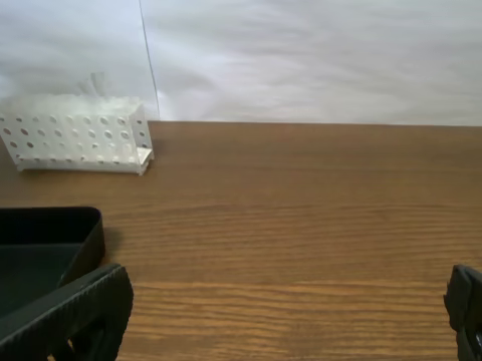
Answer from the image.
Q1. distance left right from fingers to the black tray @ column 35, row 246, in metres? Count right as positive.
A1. -0.265

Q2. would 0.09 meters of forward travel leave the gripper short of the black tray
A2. yes

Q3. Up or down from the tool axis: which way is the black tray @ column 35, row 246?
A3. down

